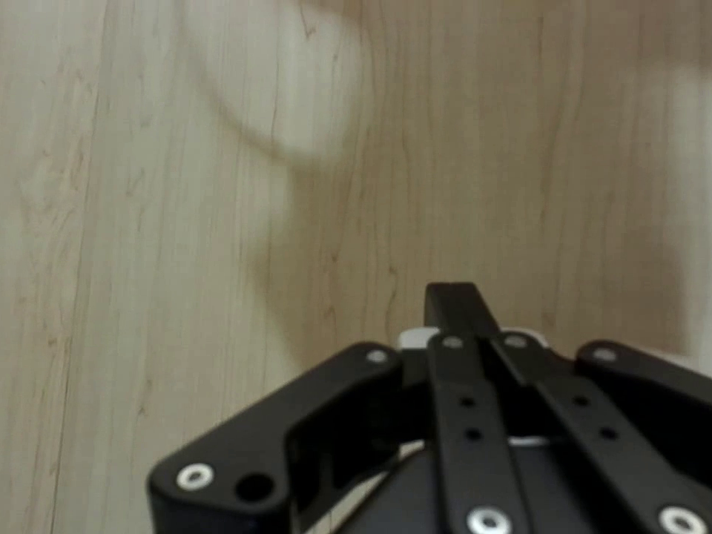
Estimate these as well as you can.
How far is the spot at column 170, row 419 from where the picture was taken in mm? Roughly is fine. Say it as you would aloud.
three hundred seventy-five millimetres
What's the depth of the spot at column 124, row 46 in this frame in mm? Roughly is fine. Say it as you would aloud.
four hundred twenty-eight millimetres
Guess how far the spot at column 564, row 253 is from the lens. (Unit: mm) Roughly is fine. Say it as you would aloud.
three hundred forty-two millimetres
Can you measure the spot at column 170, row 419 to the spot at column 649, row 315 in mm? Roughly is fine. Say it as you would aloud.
three hundred sixteen millimetres
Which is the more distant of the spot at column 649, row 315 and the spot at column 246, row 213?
the spot at column 246, row 213
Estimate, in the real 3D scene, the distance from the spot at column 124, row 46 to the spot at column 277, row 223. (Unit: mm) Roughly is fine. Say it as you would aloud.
one hundred ninety-six millimetres
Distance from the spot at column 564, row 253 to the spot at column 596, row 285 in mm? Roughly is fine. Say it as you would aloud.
twenty-seven millimetres
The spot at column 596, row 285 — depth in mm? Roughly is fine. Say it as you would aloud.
three hundred thirty-four millimetres
